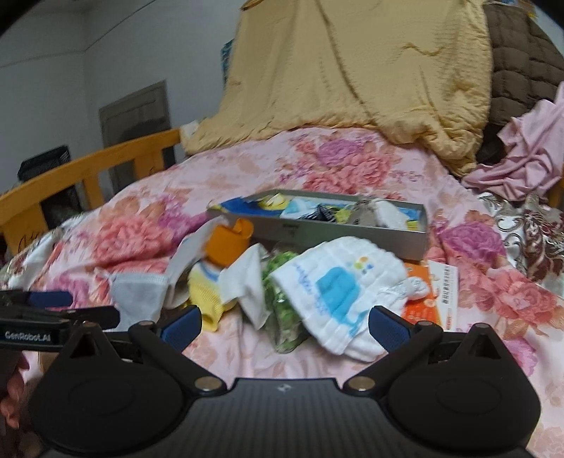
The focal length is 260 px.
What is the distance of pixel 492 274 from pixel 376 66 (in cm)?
91.1

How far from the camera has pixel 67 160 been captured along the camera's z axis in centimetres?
152.8

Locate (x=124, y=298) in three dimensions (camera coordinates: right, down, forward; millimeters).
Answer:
(-174, 59, 240)

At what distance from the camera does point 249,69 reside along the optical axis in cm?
105.5

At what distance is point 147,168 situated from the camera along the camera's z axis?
0.725 meters

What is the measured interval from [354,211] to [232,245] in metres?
0.180

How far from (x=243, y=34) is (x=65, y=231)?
127.8 centimetres

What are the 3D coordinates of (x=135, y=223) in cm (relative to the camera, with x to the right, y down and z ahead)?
(-27.5, -3.8, 42.2)

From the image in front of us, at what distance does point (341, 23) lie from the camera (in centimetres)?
81.0

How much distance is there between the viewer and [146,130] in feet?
5.340

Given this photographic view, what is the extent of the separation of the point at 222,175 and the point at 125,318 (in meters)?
0.478

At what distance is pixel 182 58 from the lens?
1.268m

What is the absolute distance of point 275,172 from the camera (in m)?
0.710

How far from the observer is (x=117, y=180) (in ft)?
6.530

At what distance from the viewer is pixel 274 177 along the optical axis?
0.692m

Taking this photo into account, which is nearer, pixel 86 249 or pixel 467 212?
pixel 86 249

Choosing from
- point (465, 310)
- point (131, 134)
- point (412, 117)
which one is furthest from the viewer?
point (131, 134)

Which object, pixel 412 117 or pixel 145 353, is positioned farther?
pixel 412 117

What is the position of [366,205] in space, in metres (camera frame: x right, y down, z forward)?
(0.118, -0.057, 0.369)

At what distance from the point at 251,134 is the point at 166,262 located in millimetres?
656

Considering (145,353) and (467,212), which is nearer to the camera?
(145,353)

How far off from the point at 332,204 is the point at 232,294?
37.9cm

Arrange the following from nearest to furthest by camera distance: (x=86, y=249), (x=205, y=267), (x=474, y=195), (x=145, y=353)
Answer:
(x=145, y=353)
(x=205, y=267)
(x=86, y=249)
(x=474, y=195)
